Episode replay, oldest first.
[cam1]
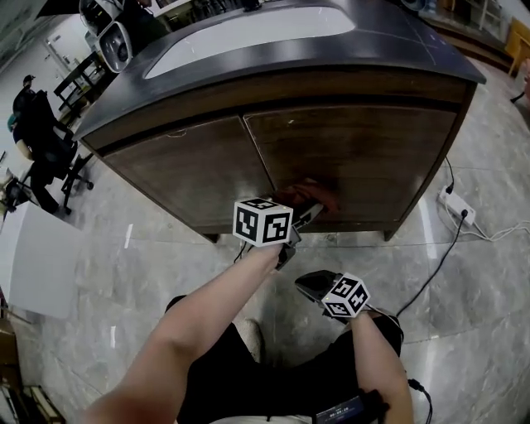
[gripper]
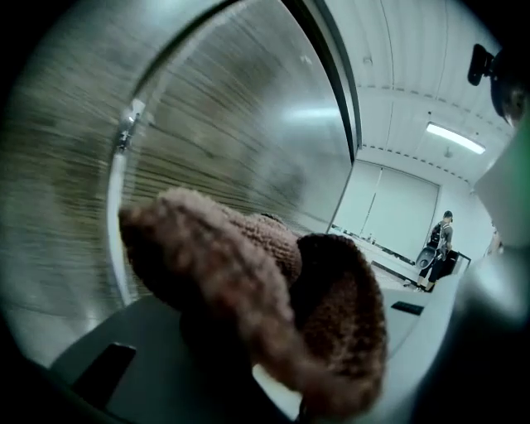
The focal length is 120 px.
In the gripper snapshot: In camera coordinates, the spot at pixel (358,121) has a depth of 0.22m.
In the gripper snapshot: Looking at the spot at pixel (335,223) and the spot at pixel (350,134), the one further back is the spot at pixel (335,223).
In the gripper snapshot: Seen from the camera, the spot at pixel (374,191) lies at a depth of 2.76m.
